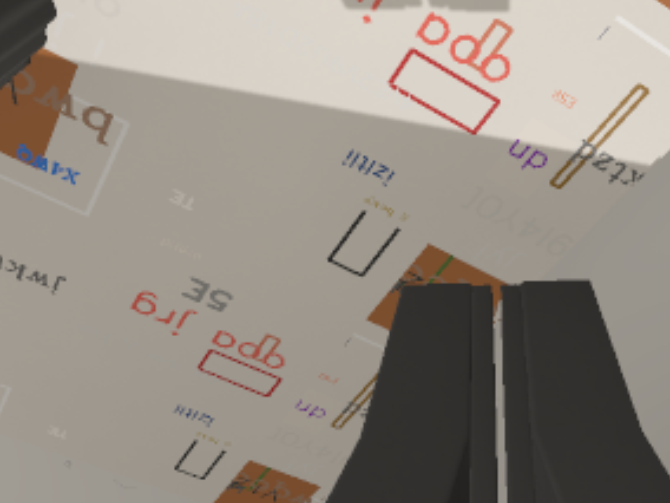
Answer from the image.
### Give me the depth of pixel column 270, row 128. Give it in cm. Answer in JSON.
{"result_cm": 10.8}

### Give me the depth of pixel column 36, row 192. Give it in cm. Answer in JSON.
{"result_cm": 12.6}

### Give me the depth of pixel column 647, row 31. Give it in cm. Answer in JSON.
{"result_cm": 8.5}

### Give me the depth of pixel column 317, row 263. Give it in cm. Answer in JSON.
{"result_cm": 12.5}

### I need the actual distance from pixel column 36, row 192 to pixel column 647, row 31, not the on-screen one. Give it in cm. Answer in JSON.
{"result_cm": 9.9}

